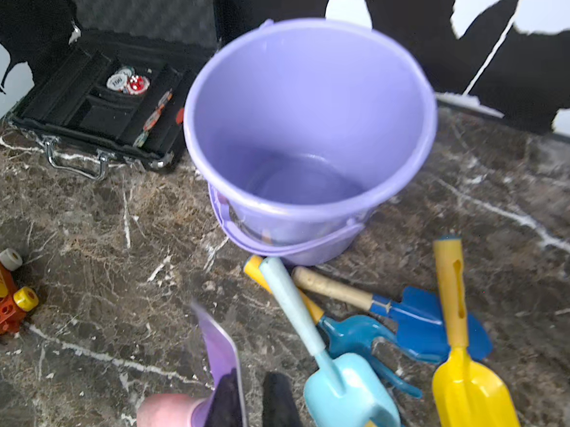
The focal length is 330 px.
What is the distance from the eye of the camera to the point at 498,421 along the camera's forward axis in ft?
1.088

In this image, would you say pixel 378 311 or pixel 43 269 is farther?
pixel 43 269

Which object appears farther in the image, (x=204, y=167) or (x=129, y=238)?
(x=129, y=238)

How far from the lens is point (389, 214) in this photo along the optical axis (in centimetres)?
43.3

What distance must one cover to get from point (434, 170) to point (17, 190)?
1.989ft

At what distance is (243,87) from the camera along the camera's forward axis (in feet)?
1.123

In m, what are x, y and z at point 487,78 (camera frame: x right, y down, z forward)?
(0.282, -0.180, 0.489)

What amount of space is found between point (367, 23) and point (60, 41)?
23.74 inches

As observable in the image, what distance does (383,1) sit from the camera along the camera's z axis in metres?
0.459

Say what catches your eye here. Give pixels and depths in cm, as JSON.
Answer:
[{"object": "lavender bucket", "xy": [290, 102], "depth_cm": 39.3}, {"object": "light blue scoop", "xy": [347, 393], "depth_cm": 34.2}, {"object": "blue spade", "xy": [418, 324], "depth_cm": 36.9}, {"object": "blue rake", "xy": [357, 335], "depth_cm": 36.4}, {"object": "yellow spade", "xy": [479, 404], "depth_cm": 34.3}]

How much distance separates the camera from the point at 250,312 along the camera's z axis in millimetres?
382

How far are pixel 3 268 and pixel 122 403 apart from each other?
0.224 m

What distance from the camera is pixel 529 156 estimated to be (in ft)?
1.536

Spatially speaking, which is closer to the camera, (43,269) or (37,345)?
(37,345)

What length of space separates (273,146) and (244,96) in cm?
10.3

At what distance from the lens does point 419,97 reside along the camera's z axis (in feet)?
0.938

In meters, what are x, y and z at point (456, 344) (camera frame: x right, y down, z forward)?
(0.167, 0.121, 0.352)

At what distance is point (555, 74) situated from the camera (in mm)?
451
